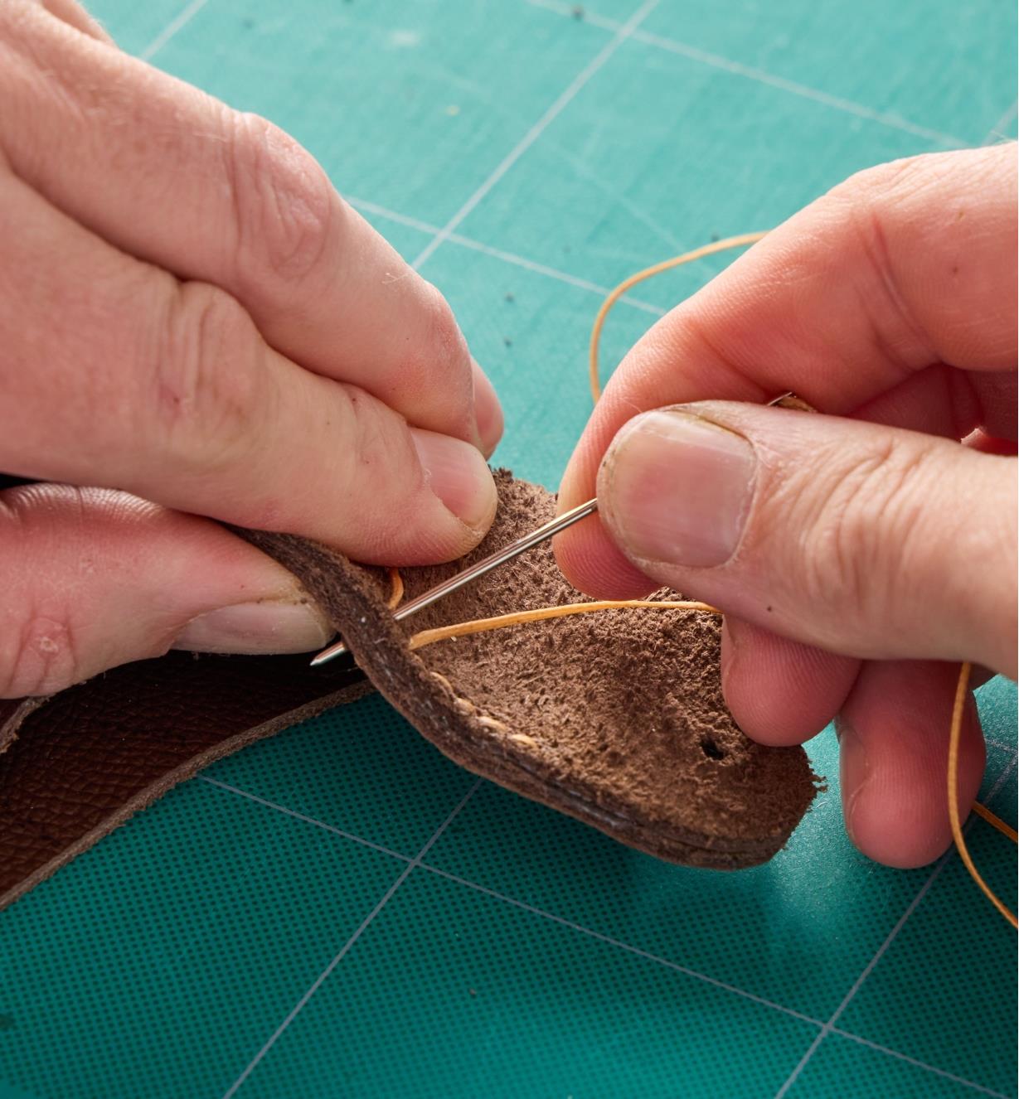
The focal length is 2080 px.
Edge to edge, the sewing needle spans 0.1 cm.
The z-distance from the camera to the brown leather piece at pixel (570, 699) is 21.0 cm.
